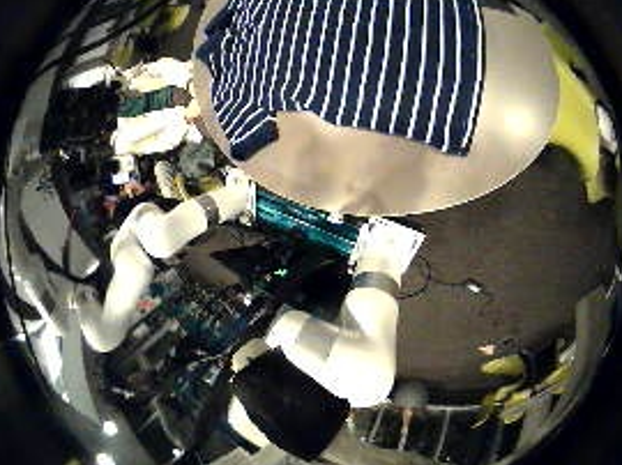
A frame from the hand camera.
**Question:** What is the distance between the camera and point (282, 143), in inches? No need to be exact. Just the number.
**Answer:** 13

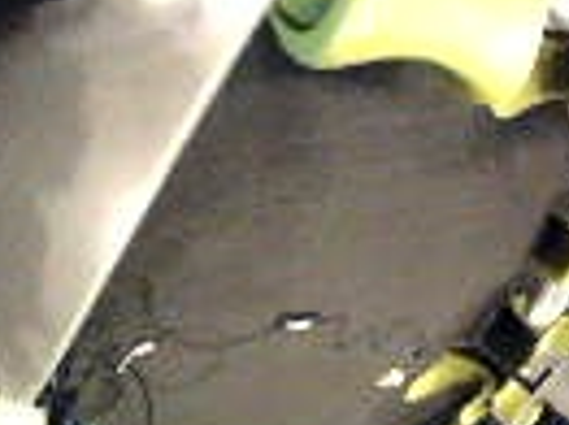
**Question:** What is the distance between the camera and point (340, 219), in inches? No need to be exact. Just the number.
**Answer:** 45

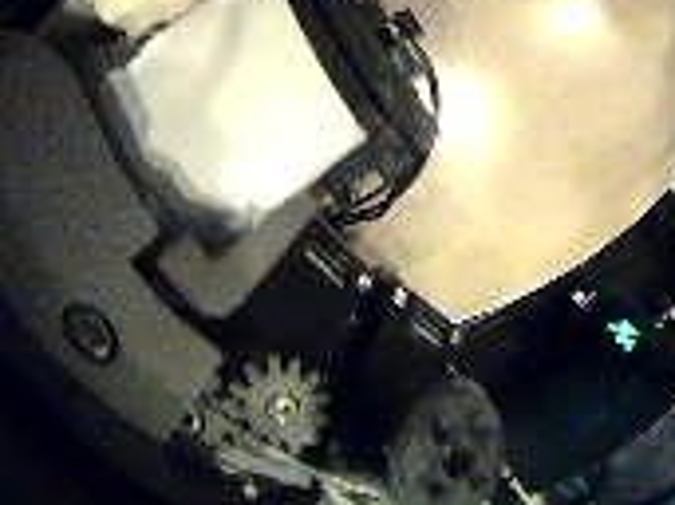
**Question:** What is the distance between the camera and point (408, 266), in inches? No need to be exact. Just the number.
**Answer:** 5

